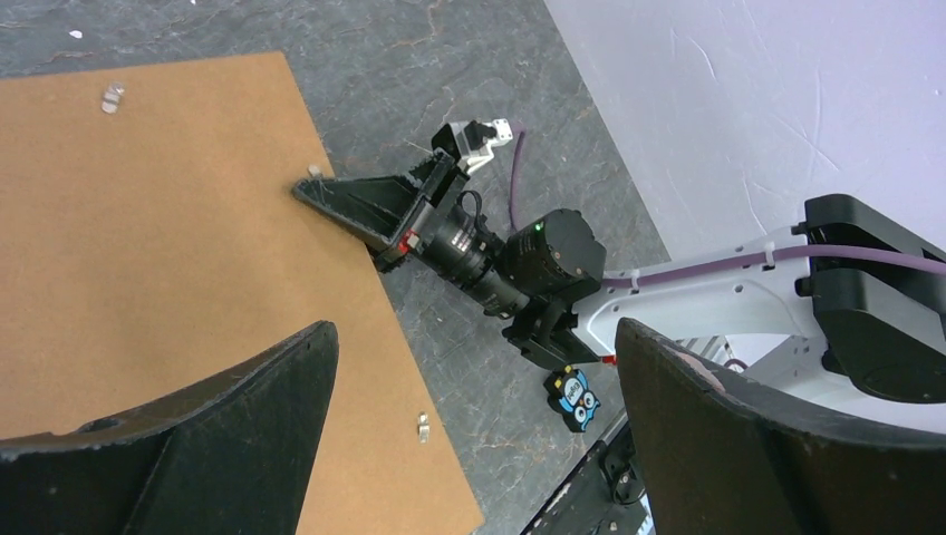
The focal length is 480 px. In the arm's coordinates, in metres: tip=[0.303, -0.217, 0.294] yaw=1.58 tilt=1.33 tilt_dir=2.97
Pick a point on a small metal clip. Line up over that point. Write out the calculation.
Small metal clip: at (422, 420)
Where the gripper would land: (264, 405)
Offset right in the image ≈ 0.131 m
Offset up in the image ≈ -0.004 m
Image right, in the arm's axes = (cos(yaw), sin(yaw)) = (cos(1.58), sin(1.58)) = (-0.009, 1.000)
Image up, in the arm's axes = (-sin(yaw), cos(yaw)) = (-1.000, -0.009)
Move = offset right · image right + offset up · image up = 0.131 · (-0.009, 1.000) + (-0.004) · (-1.000, -0.009) = (0.003, 0.131) m
Goal = tip + move = (0.303, -0.217) + (0.003, 0.131) = (0.306, -0.086) m
Distance to move = √(0.003² + 0.131²) = 0.131 m
Lined up before moving (within 0.02 m)? 0.131 ≥ 0.02, so no
